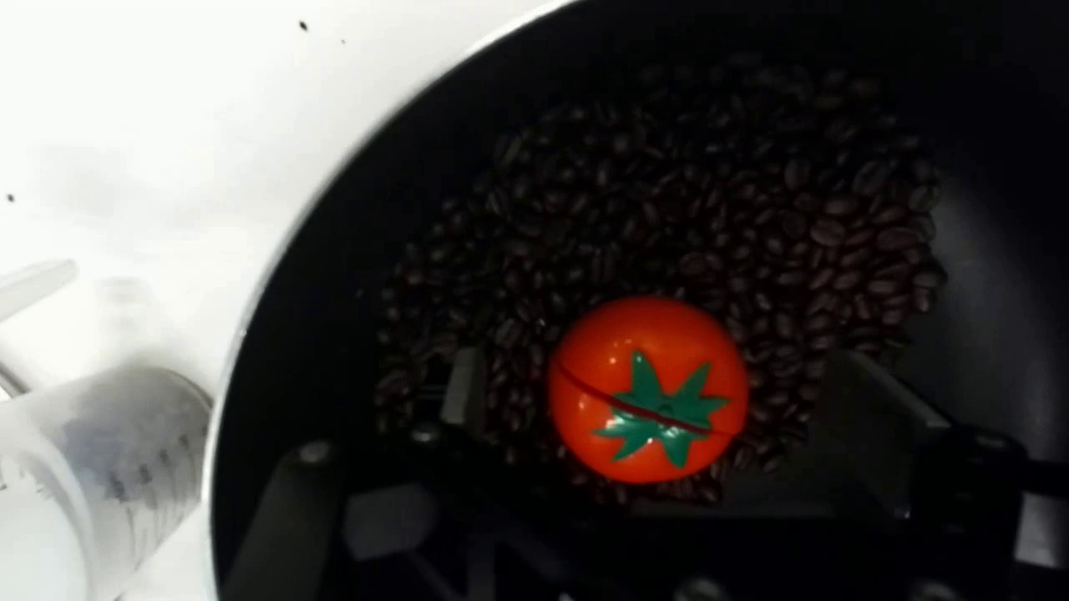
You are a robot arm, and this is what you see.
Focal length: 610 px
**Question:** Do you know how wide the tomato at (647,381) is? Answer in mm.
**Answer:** Looks like 62 millimetres.

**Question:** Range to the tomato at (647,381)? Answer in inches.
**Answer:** Roughly 7.0 inches from the viewpoint.

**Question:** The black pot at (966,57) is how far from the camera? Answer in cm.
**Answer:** Around 14.1 centimetres.

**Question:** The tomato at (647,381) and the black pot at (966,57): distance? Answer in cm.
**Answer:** Around 11.0 centimetres, point to point.

